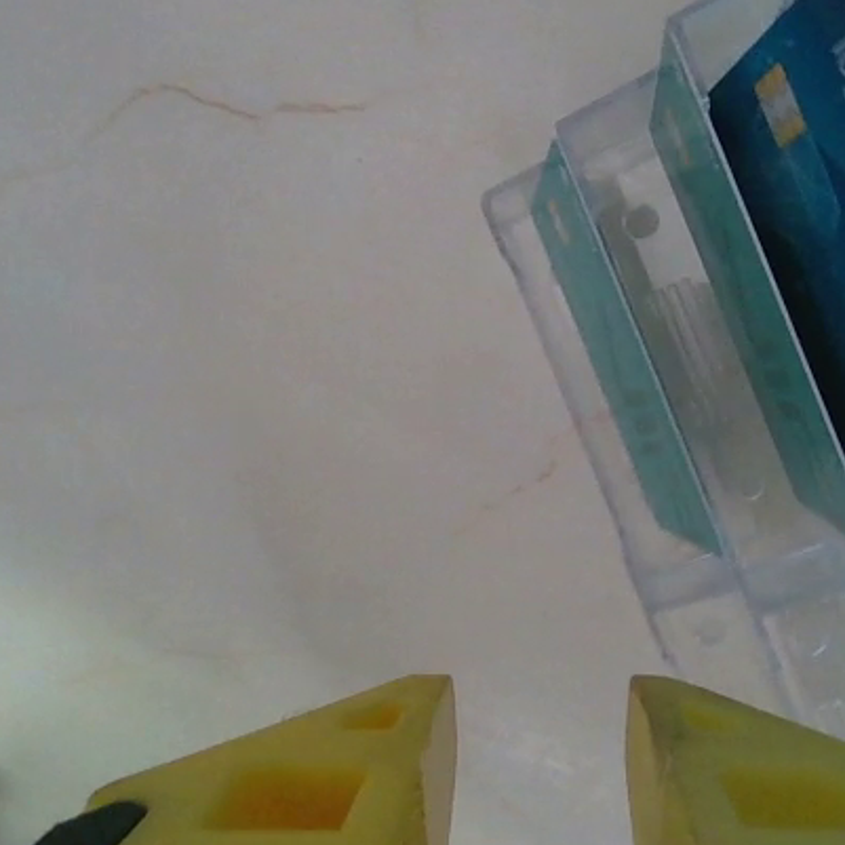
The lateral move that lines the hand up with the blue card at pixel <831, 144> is 1.6 inches right.
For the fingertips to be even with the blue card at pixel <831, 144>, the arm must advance 2.1 inches.
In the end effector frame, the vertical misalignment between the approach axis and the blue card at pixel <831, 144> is 2.1 inches up.
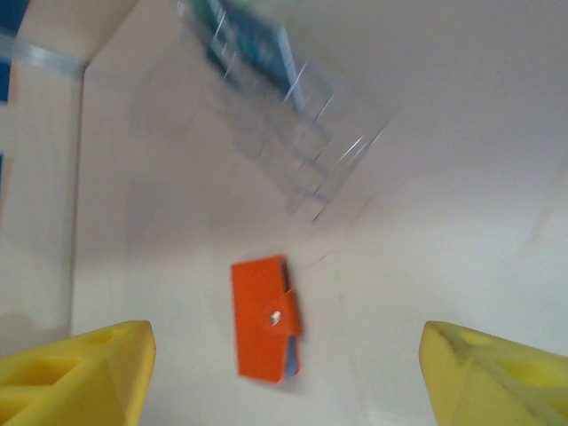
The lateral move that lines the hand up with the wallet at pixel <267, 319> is 0.6 inches left.
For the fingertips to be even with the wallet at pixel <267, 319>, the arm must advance 6.2 inches.
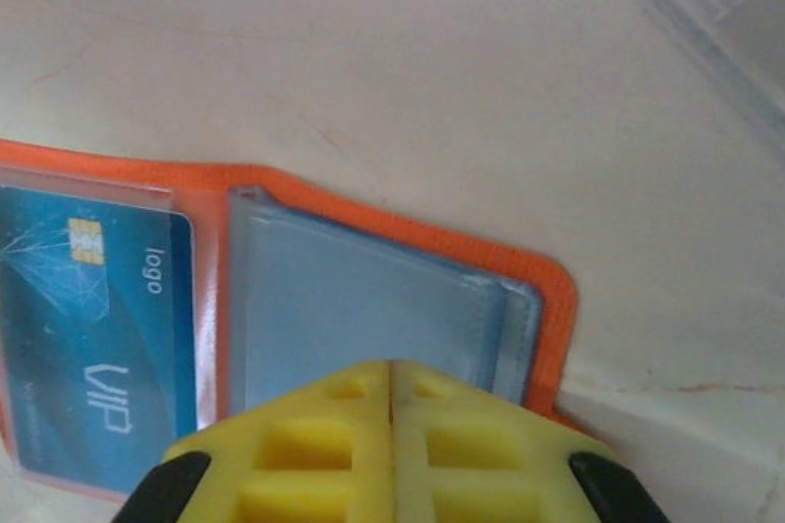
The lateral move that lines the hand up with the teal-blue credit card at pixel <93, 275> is 2.7 inches left.
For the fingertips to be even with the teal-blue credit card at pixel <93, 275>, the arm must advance 1.7 inches.
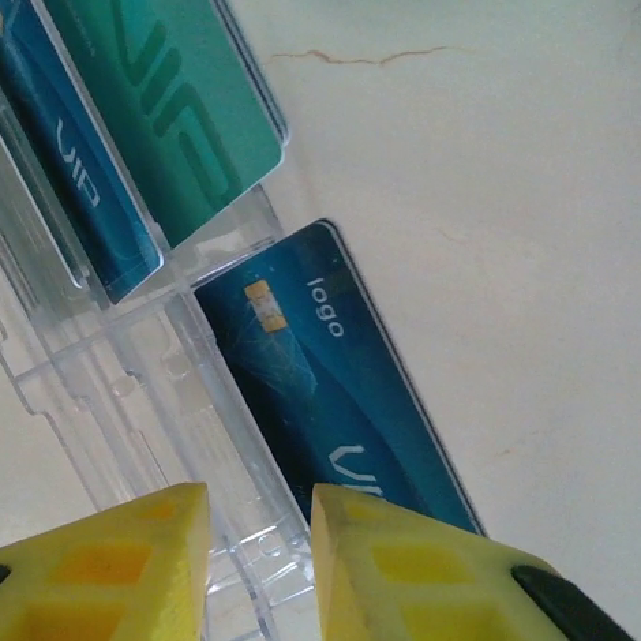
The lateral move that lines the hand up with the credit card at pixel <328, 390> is 0.6 inches right.
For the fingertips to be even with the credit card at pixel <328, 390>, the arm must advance 1.0 inches.
